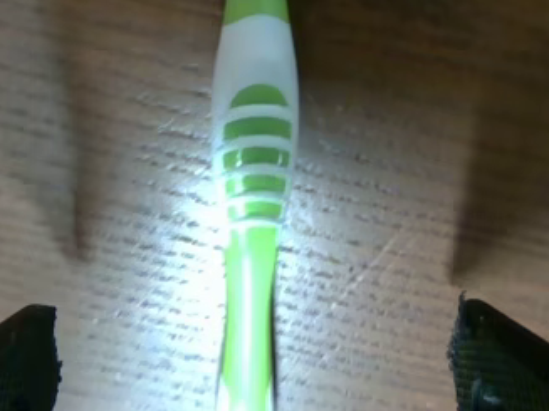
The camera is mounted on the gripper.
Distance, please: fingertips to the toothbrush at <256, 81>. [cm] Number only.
4.6
